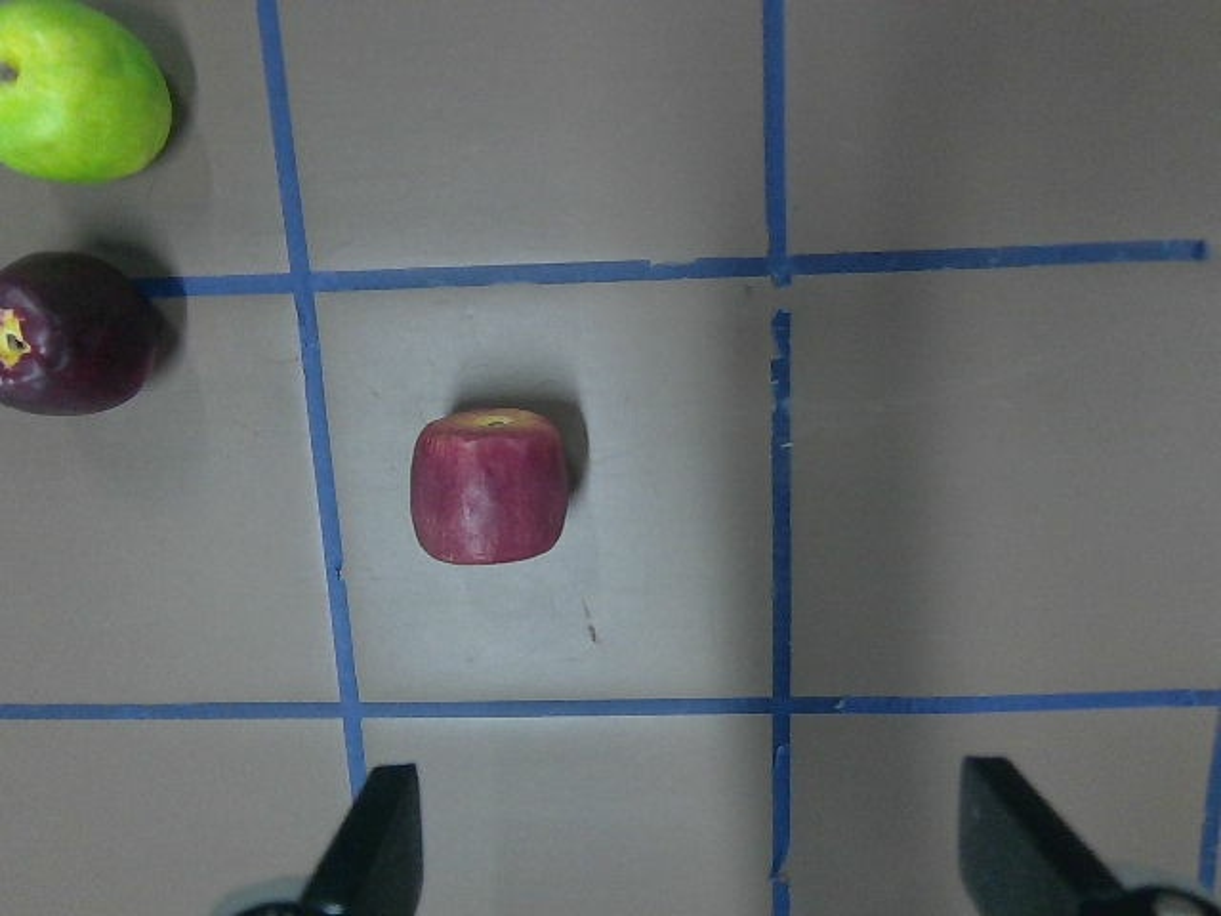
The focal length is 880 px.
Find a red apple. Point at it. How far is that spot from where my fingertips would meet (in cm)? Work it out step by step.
Where the fingertips would meet: pixel (684, 779), depth ≈ 16.0 cm
Red apple: pixel (489, 468), depth ≈ 39.3 cm
Forward = object depth - fingertip depth = 39.3 - 16.0 = 23.3 cm
Right of the fingertips ≈ -6.9 cm
Down from the fingertips ≈ -5.4 cm
Distance = √(forward² + right² + down²) = √(23.3² + (-6.9)² + (-5.4)²) = 24.9 cm
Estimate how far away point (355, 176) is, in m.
0.434
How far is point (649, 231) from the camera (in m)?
0.433
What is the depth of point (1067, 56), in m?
0.406
